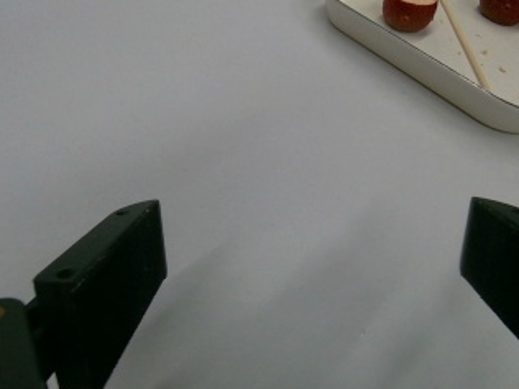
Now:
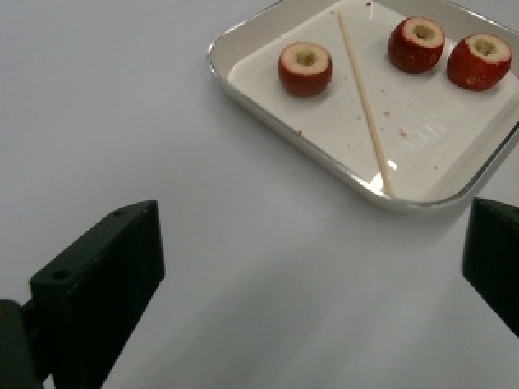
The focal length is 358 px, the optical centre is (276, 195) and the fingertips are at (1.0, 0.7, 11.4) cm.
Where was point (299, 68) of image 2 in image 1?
out of view
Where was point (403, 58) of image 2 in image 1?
[498, 7]
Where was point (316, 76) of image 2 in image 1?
[426, 7]
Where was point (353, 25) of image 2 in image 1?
out of view
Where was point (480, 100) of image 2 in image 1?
out of view
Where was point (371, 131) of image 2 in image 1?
[472, 64]
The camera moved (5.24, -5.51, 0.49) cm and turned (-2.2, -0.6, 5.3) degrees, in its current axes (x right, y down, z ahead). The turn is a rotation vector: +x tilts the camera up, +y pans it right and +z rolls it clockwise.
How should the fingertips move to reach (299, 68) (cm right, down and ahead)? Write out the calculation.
Match in image 1: out of view, so can't triangulate
Estimated depth ≈ 18.2 cm
Right of the camera = (x - centre x) × depth / focal length = (299 - 276) × 18.2 / 358 = 1.2 cm
Down from the camera = (y - centre y) × depth / focal length = (68 - 195) × 18.2 / 358 = -6.5 cm
From the fingertips = (right, down, depth) - fingertips = (1.2, -6.5, 18.2) - (1.0, 0.7, 11.4) = (0.2, -7.2, 6.8) cm
Is that point where the fingertips would close? no
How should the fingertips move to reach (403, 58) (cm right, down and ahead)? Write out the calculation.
Match in image 1: (498, 7)
Lens distortion: small
With the camera's turn undone = (498, 7) rotated by (2.2, 0.6, -5.3) degrees = (489, -33)
Shift in y = -33 - 58 = -91 px
Pixels from centre = -33 - 195 = -228 px
Depth = (focal length × move down - pixels from centre × move ahead) / shift = (358 × (-5.51) - (-228) × 0.49) / (-91) = (-1972.58 - (-111.72)) / (-91) = -1860.86 / (-91) = 20.4 cm
Right of the camera = (x - centre x) × depth / focal length = (403 - 276) × 20.4 / 358 = 7.2 cm
Down from the camera = (y - centre y) × depth / focal length = (58 - 195) × 20.4 / 358 = -7.8 cm
From the fingertips = (right, down, depth) - fingertips = (7.2, -7.8, 20.4) - (1.0, 0.7, 11.4) = (6.2, -8.5, 9.0) cm
Is that point where the fingertips would close? no
